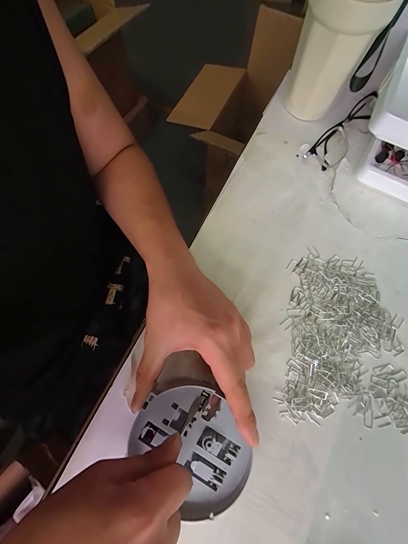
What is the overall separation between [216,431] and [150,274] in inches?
6.05

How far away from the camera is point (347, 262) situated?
29.2cm

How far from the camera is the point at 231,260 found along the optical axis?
0.29 metres

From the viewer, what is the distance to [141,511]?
13.5 cm

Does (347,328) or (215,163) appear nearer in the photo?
(347,328)

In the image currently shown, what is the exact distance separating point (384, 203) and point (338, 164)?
7.8cm

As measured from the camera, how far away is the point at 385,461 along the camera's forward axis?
231mm

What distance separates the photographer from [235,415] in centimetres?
19.4

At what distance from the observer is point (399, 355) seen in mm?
261

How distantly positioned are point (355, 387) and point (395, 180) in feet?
0.81

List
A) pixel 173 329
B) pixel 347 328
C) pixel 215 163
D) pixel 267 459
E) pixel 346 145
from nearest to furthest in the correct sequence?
pixel 173 329
pixel 267 459
pixel 347 328
pixel 346 145
pixel 215 163

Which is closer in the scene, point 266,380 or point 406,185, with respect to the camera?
point 266,380

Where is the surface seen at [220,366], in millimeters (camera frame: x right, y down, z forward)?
(13, 76, 197)

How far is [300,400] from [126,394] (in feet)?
0.57

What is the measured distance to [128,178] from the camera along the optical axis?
0.29 metres

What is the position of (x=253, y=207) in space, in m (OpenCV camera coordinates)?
(0.064, -0.082, 0.313)

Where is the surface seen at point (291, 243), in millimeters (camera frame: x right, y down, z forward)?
(106, -35, 298)

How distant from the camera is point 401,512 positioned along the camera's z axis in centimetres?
21.8

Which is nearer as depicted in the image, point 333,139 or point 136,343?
point 136,343

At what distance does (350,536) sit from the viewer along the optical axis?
8.42 inches

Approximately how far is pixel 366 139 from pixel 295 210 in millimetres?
153

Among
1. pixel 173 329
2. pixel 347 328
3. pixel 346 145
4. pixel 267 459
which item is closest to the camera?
pixel 173 329

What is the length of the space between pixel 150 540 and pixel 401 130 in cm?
38.0
